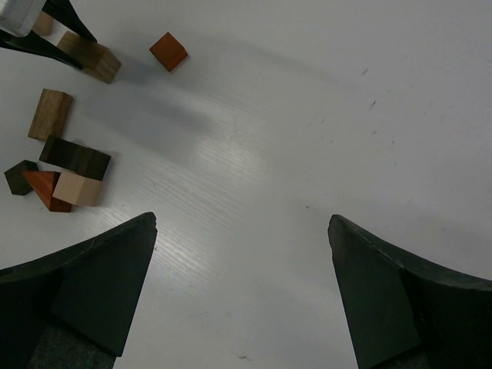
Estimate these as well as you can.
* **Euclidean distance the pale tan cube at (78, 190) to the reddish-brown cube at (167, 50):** 18 cm
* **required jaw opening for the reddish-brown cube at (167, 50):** 3 cm
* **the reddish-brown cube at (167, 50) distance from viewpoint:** 33 cm
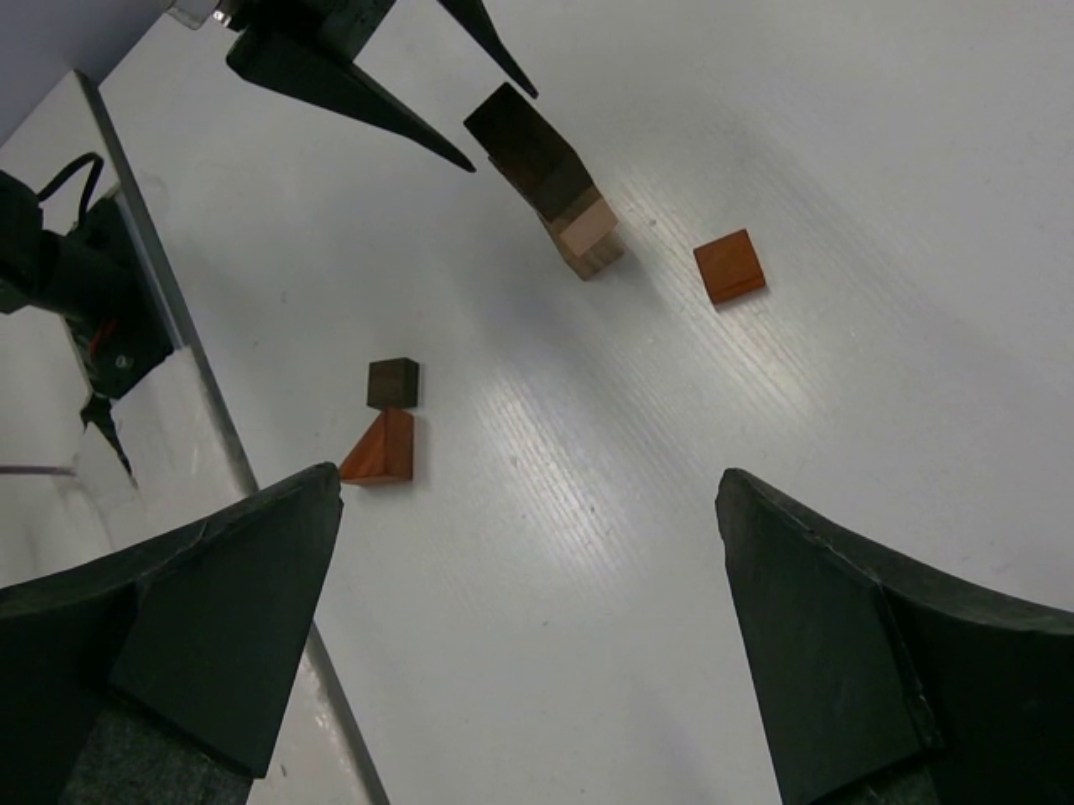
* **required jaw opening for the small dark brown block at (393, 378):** 3 cm
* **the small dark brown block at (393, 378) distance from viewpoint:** 42 cm
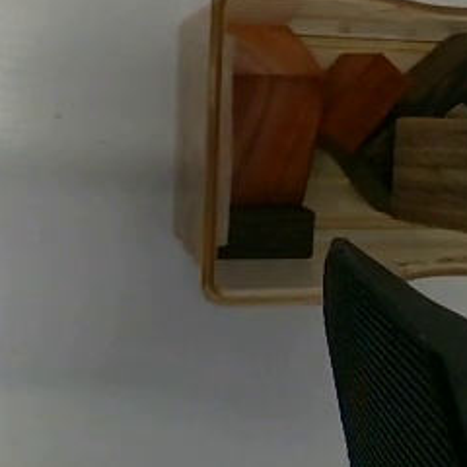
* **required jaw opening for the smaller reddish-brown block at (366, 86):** 2 cm
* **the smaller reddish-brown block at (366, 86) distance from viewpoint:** 23 cm
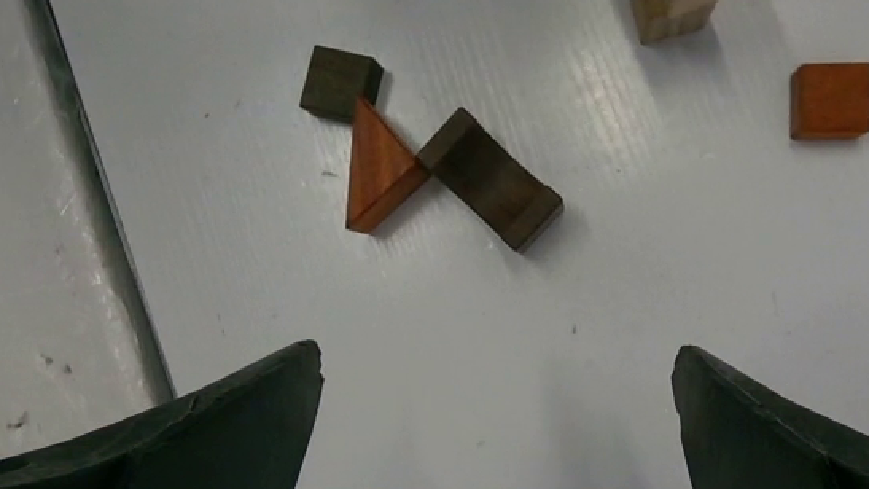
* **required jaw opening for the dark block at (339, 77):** 3 cm
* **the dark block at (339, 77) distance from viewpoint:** 28 cm
